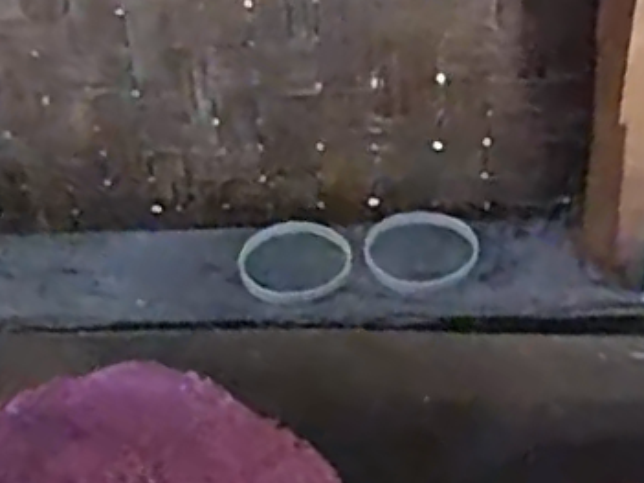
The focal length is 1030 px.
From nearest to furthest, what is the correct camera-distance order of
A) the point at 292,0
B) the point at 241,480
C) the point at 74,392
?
the point at 241,480
the point at 74,392
the point at 292,0

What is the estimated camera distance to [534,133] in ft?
2.626

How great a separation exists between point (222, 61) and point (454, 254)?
240 mm

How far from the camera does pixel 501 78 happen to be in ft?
2.514

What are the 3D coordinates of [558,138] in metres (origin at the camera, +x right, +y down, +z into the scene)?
(0.184, -0.080, 0.802)

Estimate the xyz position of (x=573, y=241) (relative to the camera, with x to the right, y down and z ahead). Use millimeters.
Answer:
(198, 0, 817)

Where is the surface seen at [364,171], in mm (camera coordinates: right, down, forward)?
(34, -57, 838)

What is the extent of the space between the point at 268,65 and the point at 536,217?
253 mm

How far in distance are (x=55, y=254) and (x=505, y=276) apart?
37.8 cm

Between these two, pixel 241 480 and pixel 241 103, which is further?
pixel 241 103

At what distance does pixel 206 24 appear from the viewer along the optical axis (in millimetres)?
744

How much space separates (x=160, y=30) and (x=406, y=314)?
282 millimetres

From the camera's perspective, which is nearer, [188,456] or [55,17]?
[188,456]

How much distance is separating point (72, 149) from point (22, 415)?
29.3cm

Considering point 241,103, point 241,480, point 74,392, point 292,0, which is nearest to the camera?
point 241,480

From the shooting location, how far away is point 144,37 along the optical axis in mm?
753

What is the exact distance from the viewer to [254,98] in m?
0.792

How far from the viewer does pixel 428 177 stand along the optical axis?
2.750 ft

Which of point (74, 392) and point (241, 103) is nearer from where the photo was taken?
point (74, 392)

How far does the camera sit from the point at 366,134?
0.811m

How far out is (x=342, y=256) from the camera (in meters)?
0.829

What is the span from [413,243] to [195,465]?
1.098ft

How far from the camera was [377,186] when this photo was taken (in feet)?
2.790
